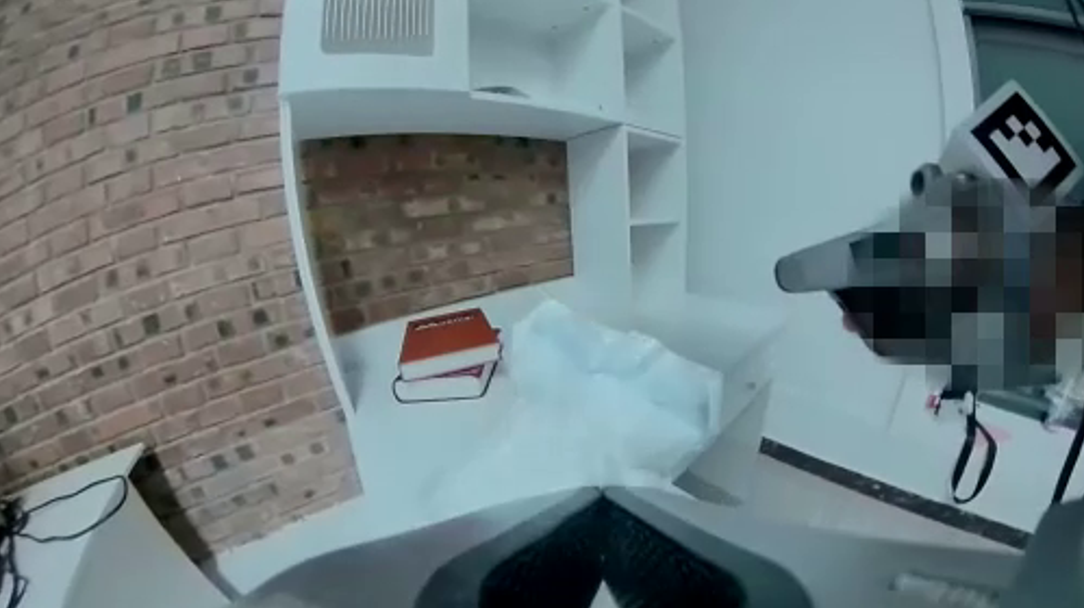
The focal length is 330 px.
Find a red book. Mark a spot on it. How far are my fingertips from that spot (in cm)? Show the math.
Where the fingertips would meet: pixel (612, 468), depth: about 11.0 cm
Red book: pixel (448, 342), depth: about 55.6 cm
Forward = object depth - fingertip depth = 55.6 - 11.0 = 44.6 cm
Right of the fingertips: about -25.9 cm
Down from the fingertips: about -1.0 cm
Total distance = sqrt(forward^2 + right^2 + down^2) = sqrt(44.6^2 + (-25.9)^2 + (-1.0)^2) = 51.6 cm
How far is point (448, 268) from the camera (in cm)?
83.6
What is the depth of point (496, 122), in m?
0.659
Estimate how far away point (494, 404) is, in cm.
50.5
